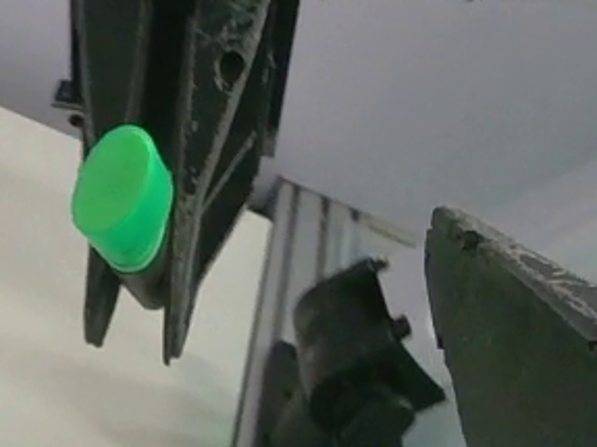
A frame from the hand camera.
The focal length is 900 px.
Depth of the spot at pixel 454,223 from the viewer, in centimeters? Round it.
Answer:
Around 14 cm.
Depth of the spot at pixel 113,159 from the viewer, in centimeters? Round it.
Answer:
Around 19 cm.
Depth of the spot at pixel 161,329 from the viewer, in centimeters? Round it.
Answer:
Around 64 cm.
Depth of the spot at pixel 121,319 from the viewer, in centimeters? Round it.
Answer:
Around 63 cm.
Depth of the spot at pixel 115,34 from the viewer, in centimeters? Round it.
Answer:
Around 25 cm.
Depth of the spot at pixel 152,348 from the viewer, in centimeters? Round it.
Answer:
Around 63 cm.
